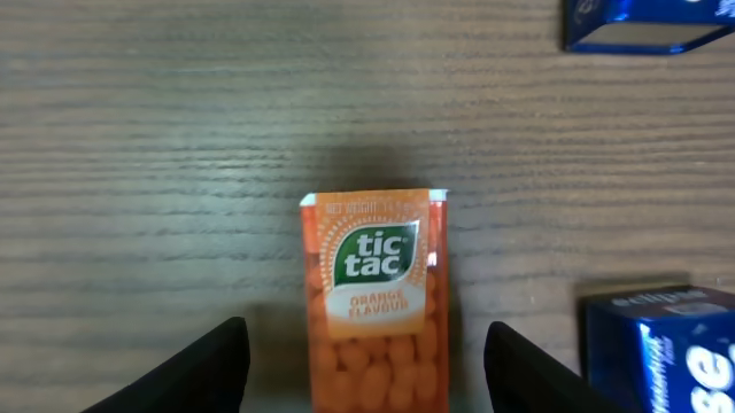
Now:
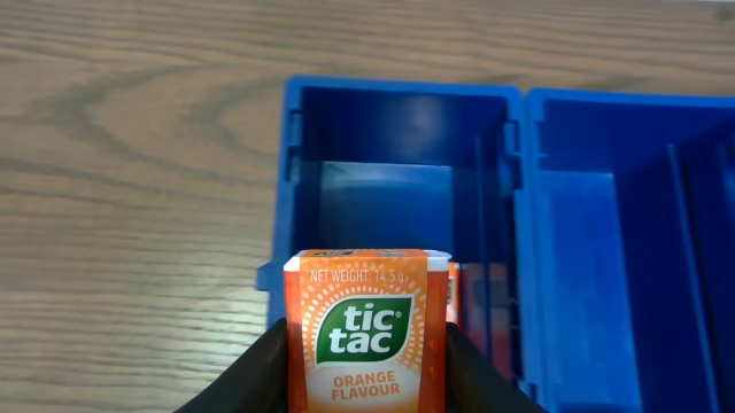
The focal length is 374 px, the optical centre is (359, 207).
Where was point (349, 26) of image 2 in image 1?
out of view
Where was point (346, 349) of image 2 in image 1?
moved
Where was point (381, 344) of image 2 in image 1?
moved
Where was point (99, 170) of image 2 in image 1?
out of view
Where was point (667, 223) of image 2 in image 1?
out of view
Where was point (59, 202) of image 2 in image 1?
out of view
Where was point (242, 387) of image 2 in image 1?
on the gripper
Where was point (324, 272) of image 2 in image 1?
moved
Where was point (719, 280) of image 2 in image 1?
out of view
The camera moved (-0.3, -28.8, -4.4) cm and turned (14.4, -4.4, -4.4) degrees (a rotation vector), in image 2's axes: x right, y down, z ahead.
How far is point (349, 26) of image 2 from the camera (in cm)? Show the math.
Match in image 1: out of view, so can't triangulate
Estimated depth ≈ 25.5 cm
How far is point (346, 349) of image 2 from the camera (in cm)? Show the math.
Match in image 1: it moved, so can't triangulate
Estimated depth ≈ 7.3 cm
